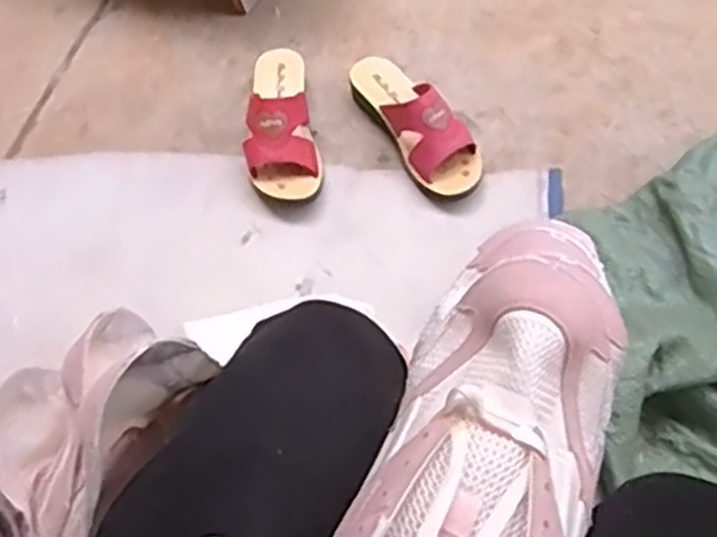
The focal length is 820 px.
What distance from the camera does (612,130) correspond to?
40.21 inches

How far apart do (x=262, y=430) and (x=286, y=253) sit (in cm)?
55.3

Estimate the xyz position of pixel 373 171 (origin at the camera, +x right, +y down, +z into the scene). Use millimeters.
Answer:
(18, -115, 971)

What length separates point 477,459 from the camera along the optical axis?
1.292 ft

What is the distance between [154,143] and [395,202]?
315 mm

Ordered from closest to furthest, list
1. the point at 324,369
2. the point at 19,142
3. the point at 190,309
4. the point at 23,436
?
1. the point at 324,369
2. the point at 23,436
3. the point at 190,309
4. the point at 19,142

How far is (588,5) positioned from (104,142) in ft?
2.237

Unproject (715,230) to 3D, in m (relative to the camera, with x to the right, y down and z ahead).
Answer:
(0.390, -0.042, 0.893)

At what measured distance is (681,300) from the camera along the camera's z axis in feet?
2.846

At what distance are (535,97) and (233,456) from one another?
76.6cm

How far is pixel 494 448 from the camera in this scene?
0.397 meters

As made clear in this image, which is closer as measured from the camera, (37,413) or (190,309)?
(37,413)

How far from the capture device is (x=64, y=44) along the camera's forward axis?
1.105m

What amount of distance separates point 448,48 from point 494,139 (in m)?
0.164

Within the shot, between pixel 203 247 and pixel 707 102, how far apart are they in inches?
26.43

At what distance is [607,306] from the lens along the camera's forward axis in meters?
0.446

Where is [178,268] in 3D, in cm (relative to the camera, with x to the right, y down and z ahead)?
(-20.8, -0.1, 95.7)

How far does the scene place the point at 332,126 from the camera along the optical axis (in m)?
1.031

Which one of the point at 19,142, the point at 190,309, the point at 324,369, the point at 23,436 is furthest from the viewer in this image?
the point at 19,142

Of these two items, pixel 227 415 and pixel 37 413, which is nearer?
pixel 227 415

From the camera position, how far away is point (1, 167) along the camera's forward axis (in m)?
1.012

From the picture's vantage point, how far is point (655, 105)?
1047 millimetres

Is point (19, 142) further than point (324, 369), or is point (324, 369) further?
point (19, 142)
